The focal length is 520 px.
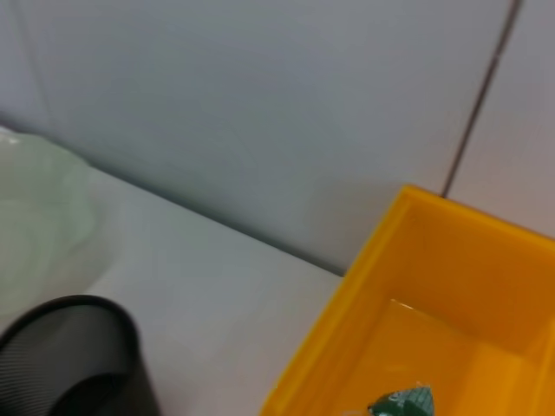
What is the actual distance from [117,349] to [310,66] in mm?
220

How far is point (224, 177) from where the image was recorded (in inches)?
18.34

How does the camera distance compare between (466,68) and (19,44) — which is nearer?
(466,68)

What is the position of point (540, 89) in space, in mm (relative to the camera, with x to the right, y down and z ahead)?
(137, -64, 282)

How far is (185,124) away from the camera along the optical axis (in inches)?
17.66

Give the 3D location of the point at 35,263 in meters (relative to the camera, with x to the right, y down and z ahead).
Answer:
(-0.214, 0.047, 0.456)

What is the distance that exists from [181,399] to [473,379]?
0.700ft

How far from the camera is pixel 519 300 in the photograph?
0.372 m

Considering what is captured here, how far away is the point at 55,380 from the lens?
0.349 m

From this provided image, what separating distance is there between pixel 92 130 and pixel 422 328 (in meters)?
0.366

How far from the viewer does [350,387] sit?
1.253 feet

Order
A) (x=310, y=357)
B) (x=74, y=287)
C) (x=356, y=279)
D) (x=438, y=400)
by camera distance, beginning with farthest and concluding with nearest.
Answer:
(x=74, y=287) > (x=438, y=400) > (x=356, y=279) > (x=310, y=357)

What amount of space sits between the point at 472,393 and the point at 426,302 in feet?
0.241

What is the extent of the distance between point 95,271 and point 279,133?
20.1 cm

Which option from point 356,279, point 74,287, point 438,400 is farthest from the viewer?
point 74,287

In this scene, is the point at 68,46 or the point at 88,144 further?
the point at 88,144

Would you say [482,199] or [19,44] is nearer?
[482,199]

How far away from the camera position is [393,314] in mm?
430

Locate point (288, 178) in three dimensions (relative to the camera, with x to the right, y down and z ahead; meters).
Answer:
(0.004, -0.024, 0.424)

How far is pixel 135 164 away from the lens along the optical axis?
1.735 feet

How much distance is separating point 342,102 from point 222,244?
189 millimetres

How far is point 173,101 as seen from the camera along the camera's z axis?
17.22 inches

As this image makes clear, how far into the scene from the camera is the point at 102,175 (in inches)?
21.07
